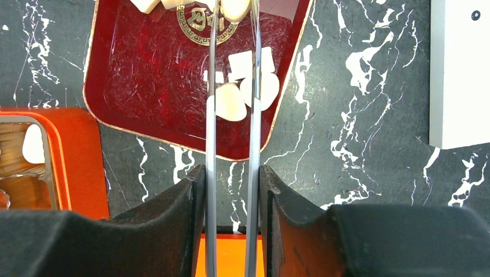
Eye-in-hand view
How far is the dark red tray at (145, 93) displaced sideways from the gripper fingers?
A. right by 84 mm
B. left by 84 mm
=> B. left by 84 mm
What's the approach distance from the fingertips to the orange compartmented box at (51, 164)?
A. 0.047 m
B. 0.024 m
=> B. 0.024 m
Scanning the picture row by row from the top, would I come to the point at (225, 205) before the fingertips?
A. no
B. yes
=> A. no
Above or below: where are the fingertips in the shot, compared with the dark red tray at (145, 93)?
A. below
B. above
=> A. below
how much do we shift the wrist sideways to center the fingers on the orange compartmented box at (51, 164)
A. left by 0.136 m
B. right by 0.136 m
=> A. left by 0.136 m
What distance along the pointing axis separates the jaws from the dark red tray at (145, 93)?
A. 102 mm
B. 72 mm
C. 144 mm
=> A. 102 mm
